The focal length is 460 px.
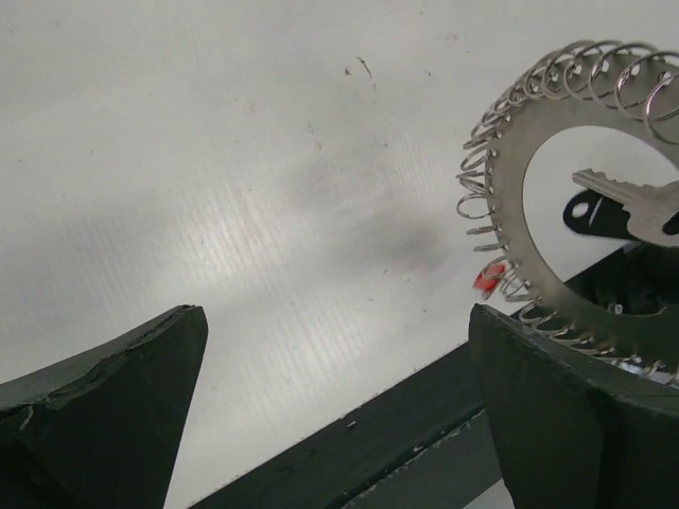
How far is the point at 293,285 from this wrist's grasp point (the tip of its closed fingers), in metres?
0.17

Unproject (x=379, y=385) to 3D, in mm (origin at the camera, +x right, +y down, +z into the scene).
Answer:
(29, 97, 339)

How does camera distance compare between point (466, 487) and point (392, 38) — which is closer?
point (392, 38)

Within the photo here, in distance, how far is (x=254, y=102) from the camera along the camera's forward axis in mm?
299

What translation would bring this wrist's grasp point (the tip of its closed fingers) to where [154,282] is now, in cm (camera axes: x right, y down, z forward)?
(-11.1, -0.3, 13.0)

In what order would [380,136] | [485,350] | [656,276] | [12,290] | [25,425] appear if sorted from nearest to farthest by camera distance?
[25,425] < [485,350] < [12,290] < [380,136] < [656,276]

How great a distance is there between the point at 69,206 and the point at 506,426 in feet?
0.84

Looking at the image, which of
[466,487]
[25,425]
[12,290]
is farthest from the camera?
[466,487]

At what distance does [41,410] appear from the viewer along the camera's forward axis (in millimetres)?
70

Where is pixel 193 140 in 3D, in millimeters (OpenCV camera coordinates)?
(-90, -71, 286)

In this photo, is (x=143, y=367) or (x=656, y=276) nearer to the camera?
(x=143, y=367)

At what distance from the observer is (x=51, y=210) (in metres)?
0.26

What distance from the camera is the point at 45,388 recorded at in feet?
0.26

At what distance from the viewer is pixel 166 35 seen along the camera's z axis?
0.911 feet

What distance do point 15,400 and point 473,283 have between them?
13.20 inches

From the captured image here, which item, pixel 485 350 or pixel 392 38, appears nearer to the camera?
pixel 485 350

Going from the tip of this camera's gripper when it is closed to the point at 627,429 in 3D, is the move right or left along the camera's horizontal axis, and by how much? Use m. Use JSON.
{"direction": "right", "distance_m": 0.044}

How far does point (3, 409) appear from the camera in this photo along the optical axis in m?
0.06

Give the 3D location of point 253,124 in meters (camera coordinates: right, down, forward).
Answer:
(-0.056, -0.084, 0.299)

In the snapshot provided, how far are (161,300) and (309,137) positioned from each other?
0.469ft

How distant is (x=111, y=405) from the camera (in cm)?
9.0

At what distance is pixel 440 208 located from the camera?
1.164ft

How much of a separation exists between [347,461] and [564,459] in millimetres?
274

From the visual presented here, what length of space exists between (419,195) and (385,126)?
57 mm

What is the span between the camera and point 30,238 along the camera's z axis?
0.26 m

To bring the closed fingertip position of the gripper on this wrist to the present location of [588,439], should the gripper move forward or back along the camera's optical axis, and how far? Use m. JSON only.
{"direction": "back", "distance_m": 0.072}
